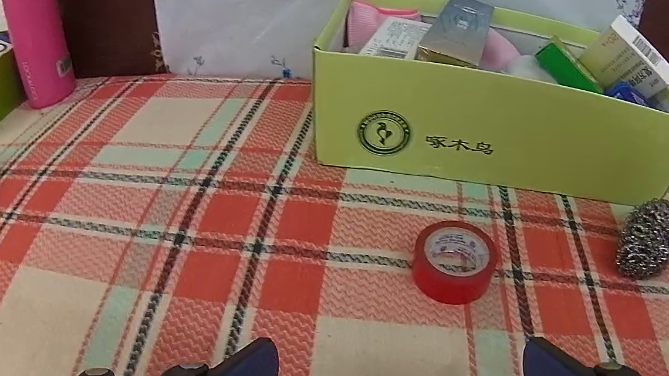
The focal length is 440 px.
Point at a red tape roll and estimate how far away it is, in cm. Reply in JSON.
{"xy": [456, 258], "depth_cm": 23.6}
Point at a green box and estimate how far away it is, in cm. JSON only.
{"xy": [400, 115], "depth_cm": 27.2}
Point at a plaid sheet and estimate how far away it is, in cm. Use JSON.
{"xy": [165, 222], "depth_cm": 25.0}
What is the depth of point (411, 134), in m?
0.281
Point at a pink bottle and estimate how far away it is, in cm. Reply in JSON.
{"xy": [45, 81], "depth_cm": 33.3}
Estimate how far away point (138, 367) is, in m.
0.184
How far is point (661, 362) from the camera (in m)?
0.223
